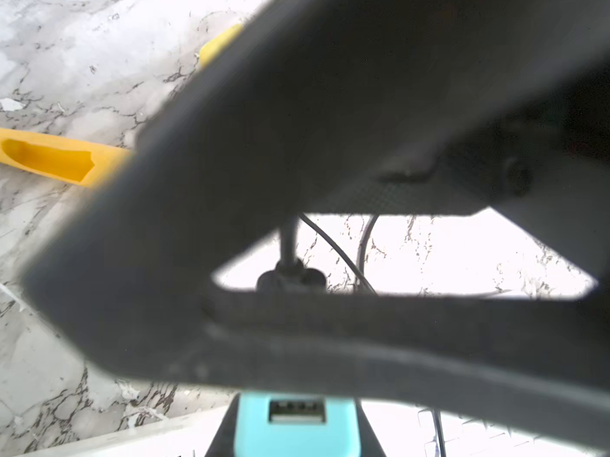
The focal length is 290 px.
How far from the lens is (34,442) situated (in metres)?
0.137

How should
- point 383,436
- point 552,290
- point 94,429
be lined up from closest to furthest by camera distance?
point 94,429 < point 383,436 < point 552,290

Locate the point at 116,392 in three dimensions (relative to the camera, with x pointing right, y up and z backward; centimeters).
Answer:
(-10.4, -8.5, -15.2)

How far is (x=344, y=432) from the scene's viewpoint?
0.205 ft

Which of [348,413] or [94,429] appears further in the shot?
[94,429]

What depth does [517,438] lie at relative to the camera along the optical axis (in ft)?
0.659

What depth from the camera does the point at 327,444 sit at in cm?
6.0

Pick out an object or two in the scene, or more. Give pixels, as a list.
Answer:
- teal charger (295, 429)
- black plug (292, 278)

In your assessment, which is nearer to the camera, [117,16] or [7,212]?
[7,212]

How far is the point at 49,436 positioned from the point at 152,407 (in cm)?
5.0

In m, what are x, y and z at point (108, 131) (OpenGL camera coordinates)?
(-0.131, 0.060, -0.188)

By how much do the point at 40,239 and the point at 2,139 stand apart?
54mm

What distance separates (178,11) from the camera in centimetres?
22.7

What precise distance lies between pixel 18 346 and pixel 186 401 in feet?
0.309

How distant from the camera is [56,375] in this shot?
0.147 metres

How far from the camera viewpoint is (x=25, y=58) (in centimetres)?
18.8

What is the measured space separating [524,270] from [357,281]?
14.3 centimetres

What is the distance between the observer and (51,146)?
152 mm
